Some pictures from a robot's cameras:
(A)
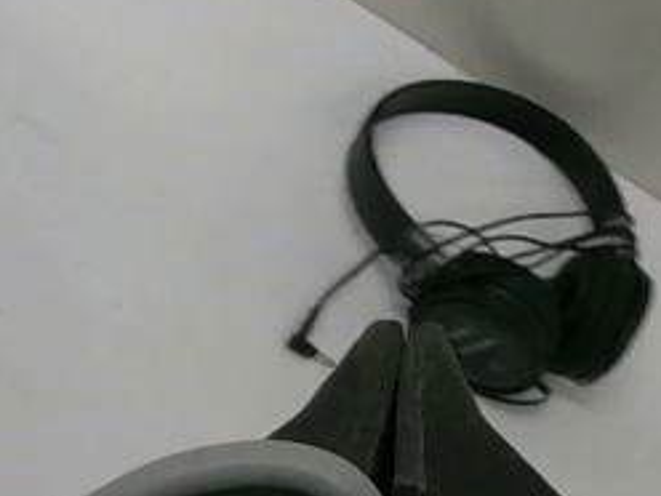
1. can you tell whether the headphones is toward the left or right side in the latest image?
right
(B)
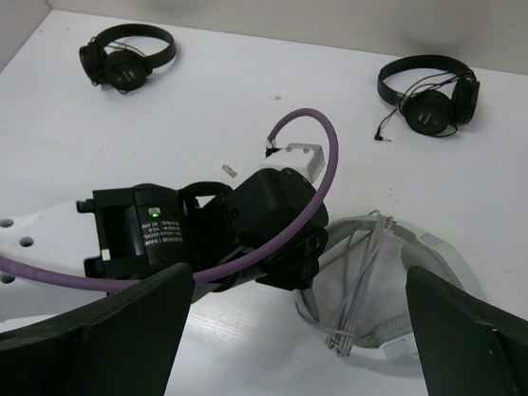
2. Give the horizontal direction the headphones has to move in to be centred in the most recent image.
right
